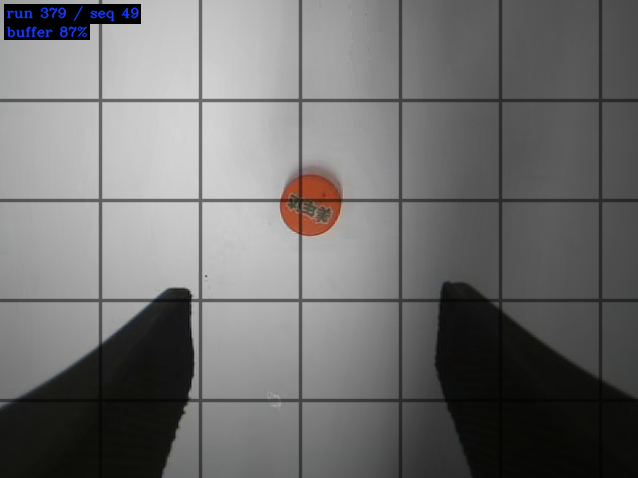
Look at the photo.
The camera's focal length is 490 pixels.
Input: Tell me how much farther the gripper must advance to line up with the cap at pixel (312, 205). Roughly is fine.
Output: 4 inches
